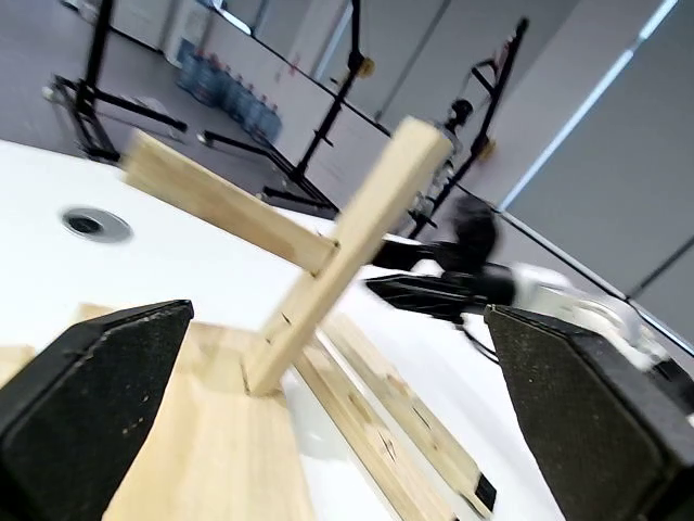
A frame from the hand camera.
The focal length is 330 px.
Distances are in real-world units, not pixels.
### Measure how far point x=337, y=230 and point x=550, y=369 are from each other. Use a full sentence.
The distance of point x=337, y=230 from point x=550, y=369 is about 7.2 inches.

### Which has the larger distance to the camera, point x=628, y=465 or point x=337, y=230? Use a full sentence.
Out of point x=628, y=465 and point x=337, y=230, the one further from the camera is point x=337, y=230.

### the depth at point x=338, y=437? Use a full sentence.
Point x=338, y=437 has a depth from the camera of 10.1 inches.

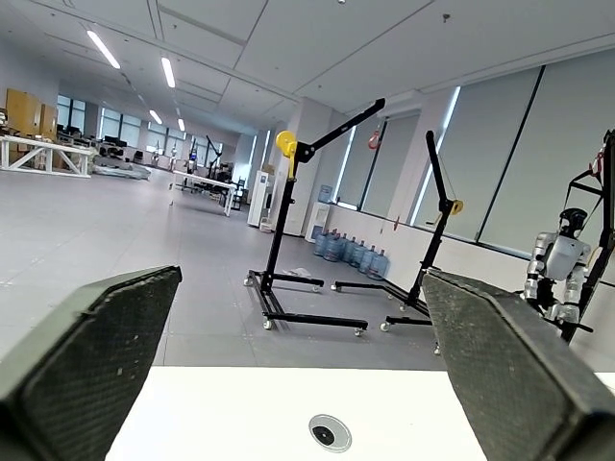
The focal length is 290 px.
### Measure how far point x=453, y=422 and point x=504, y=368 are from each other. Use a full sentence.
The distance of point x=453, y=422 from point x=504, y=368 is about 20.5 inches.

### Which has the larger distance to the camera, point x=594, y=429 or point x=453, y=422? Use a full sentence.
Out of point x=594, y=429 and point x=453, y=422, the one further from the camera is point x=453, y=422.

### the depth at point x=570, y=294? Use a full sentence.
Point x=570, y=294 has a depth from the camera of 70.3 inches.

